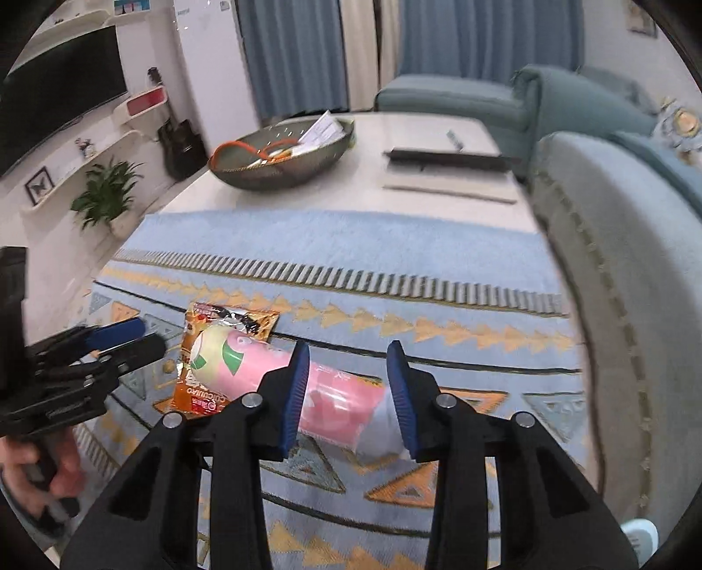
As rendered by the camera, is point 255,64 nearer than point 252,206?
No

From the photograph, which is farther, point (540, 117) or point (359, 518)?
point (540, 117)

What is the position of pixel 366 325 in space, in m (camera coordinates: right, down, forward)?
(0.013, 0.035, 0.229)

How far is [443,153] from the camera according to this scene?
0.355 meters

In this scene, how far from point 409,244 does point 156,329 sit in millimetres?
305

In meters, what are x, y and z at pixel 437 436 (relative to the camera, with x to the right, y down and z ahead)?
(0.024, 0.042, 0.064)

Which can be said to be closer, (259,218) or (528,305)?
(528,305)

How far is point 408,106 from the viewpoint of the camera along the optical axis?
3.221ft

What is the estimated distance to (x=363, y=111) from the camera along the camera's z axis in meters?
1.899

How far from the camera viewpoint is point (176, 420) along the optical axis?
0.200 feet

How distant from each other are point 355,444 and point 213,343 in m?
0.113

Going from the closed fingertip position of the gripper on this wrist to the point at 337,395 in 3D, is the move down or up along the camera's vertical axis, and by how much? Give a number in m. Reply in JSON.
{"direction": "down", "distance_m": 0.026}

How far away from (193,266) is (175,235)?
0.122 m

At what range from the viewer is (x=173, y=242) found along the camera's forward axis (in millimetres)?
365

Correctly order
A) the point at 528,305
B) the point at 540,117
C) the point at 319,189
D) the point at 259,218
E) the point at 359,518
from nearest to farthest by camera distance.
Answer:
1. the point at 359,518
2. the point at 528,305
3. the point at 259,218
4. the point at 319,189
5. the point at 540,117

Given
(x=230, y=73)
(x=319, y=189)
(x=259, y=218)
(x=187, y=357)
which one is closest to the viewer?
(x=187, y=357)

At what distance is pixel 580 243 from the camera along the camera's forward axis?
1.911ft

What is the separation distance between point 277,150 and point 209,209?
0.680ft

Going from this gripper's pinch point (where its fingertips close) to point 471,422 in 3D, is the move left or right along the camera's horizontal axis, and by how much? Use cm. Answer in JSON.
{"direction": "right", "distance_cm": 3.3}

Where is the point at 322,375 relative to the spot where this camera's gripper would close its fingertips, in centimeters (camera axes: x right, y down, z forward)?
(-1.8, 1.7, 2.5)

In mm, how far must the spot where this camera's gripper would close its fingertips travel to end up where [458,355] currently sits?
111

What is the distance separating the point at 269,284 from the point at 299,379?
194 mm

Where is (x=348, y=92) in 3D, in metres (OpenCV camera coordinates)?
(-0.020, -1.558, 1.789)

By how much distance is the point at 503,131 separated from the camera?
0.935 metres

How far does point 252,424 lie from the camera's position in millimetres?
68

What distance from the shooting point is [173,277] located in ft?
1.001

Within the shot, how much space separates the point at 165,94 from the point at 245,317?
214.1cm
